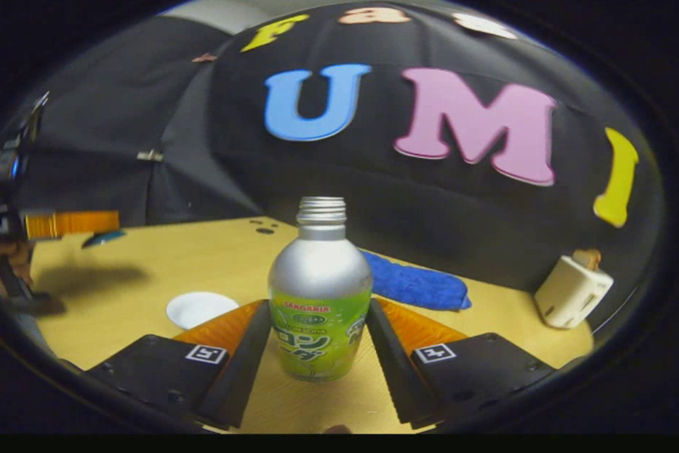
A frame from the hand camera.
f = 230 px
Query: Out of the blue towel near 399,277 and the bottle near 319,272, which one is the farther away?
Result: The blue towel
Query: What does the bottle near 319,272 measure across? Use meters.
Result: Roughly 0.055 m
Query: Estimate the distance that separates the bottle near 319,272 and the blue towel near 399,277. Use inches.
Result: Roughly 14.8 in
